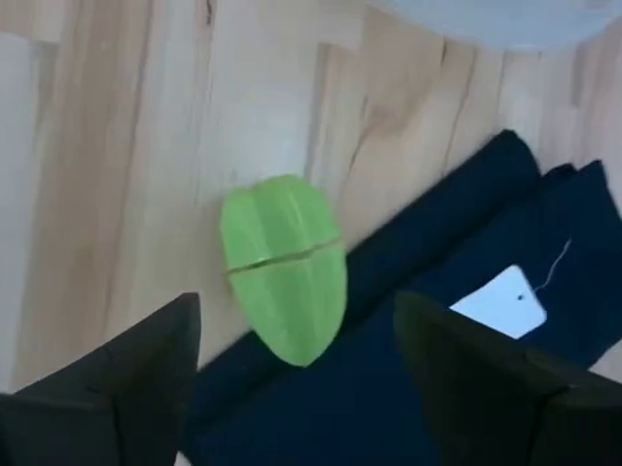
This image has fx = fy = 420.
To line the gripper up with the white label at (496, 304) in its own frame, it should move 4.4 in to the right and 2.0 in down.
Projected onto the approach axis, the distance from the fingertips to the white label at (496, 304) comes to 3.6 in.
